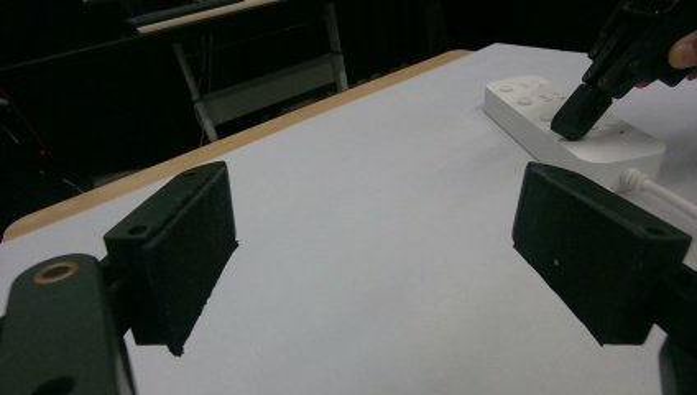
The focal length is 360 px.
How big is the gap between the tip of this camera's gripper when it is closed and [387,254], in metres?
0.17

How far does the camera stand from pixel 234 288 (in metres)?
0.27

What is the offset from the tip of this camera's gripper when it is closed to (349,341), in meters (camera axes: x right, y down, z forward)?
(-0.010, 0.085, 0.104)

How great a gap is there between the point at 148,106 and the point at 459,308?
78.42 inches

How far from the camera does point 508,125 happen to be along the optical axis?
0.38 m

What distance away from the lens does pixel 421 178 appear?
0.35 m

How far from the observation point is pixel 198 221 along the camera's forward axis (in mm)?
83

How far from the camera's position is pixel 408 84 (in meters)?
0.57

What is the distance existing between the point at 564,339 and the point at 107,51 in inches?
52.37

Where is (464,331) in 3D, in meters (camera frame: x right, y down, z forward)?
(0.068, 0.078, 0.208)

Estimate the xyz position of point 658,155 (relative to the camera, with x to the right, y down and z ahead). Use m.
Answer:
(0.236, -0.032, 0.270)

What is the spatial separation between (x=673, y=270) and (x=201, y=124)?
6.378ft

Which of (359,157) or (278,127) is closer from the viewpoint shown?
(359,157)

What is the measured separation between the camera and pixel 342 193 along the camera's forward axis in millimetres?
348

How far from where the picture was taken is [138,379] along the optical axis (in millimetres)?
217

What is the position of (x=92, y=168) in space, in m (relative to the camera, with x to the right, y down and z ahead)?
(-1.345, -0.153, 1.861)

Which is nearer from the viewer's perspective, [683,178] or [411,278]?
[411,278]

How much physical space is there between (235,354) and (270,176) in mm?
215

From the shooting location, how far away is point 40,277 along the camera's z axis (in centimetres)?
6.2

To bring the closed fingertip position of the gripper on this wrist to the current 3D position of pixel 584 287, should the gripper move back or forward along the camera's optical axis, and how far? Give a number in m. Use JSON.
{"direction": "back", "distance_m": 0.032}

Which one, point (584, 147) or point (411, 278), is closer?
point (411, 278)

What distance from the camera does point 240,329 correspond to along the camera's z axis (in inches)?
9.29

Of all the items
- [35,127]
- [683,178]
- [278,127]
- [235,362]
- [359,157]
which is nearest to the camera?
[235,362]

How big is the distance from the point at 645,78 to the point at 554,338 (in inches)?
8.06

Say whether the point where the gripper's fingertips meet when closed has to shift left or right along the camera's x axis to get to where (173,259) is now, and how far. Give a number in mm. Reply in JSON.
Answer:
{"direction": "left", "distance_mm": 46}

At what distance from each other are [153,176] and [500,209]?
429 mm

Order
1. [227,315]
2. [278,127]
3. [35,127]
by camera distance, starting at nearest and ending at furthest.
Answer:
[227,315] < [278,127] < [35,127]
